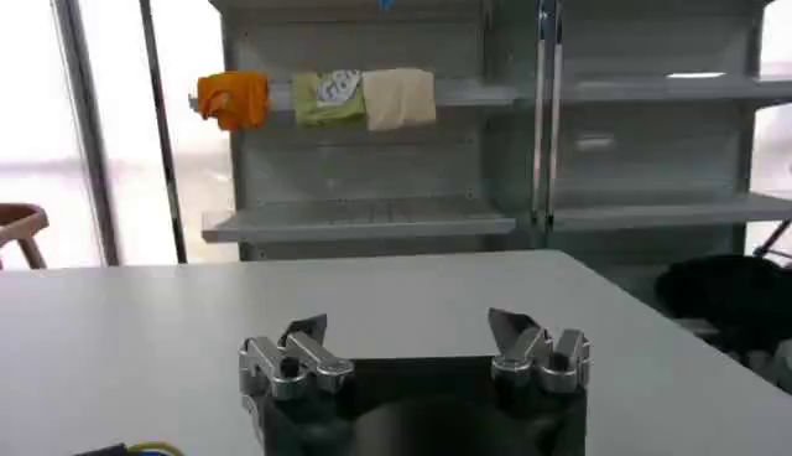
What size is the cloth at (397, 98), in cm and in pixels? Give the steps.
Actual size ≈ 18.7 cm
Edge pixels: (365, 102), (434, 95)
Apparent size = sqrt((434 - 365)^2 + (102 - 95)^2) = 69 px
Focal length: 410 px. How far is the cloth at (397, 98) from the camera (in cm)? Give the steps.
Depth = focal length * actual size / apparent size = 410 * 18.7 / 69 = 111.1 cm
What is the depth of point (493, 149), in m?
1.468
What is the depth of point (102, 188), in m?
1.750
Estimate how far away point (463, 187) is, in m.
1.538
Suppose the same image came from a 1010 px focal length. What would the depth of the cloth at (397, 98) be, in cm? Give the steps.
Depth = focal length * actual size / apparent size = 1010 * 18.7 / 69 = 273.7 cm
